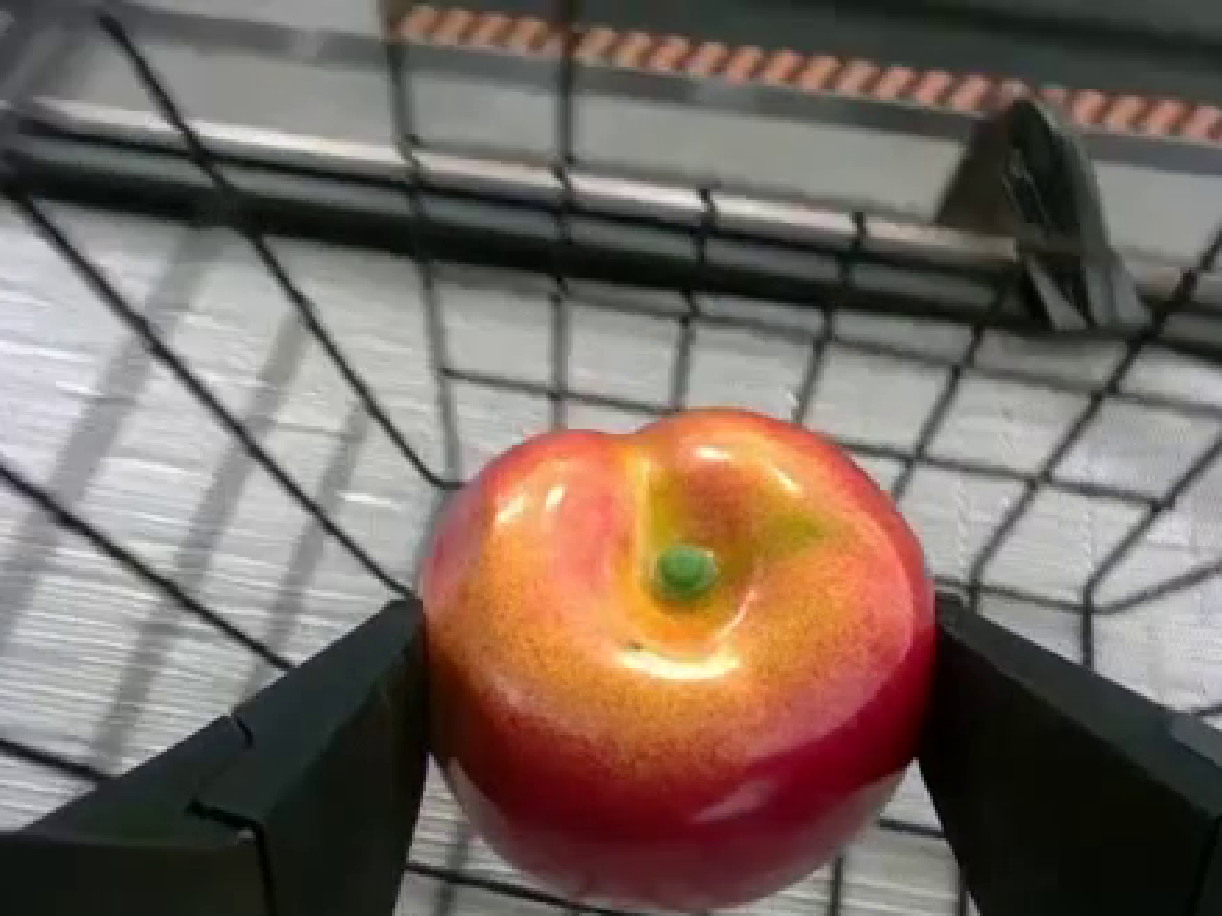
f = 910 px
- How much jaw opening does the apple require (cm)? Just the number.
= 5.2
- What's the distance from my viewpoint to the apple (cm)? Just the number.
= 9.6
